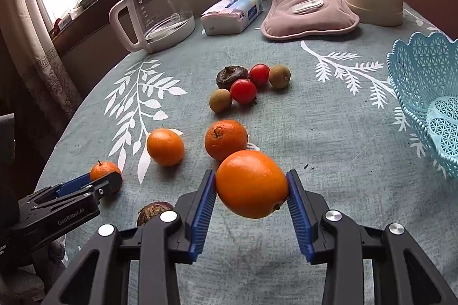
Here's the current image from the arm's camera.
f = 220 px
Quick one: is the orange at (252, 185) under 2 centimetres wide?
Answer: No
I need to know which of the orange at (252, 185) and the dark brown fruit at (229, 73) is farther from the camera. Answer in a sentence.
Answer: Between the orange at (252, 185) and the dark brown fruit at (229, 73), the more distant from the lens is the dark brown fruit.
What's the depth of the pale blue lattice basket in this frame in cm? A rough figure will do. Answer in a sentence.
Answer: The pale blue lattice basket has a depth from the camera of 18 centimetres.
